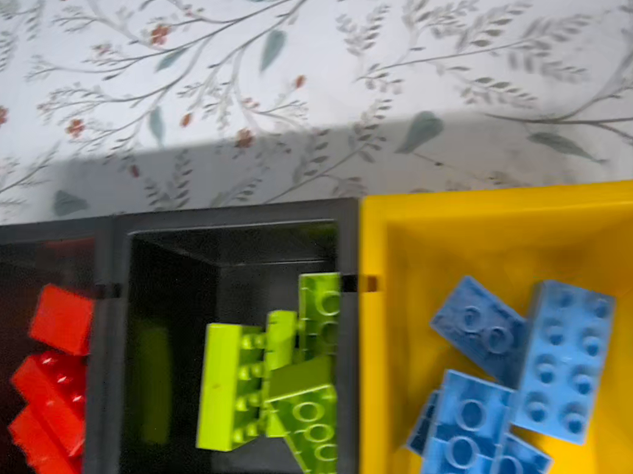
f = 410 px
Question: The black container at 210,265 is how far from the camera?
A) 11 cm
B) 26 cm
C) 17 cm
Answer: B

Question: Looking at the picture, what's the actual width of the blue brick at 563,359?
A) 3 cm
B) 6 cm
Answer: A

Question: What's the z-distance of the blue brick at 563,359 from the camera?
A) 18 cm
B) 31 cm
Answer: A

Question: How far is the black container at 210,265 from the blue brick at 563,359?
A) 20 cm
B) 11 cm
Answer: A

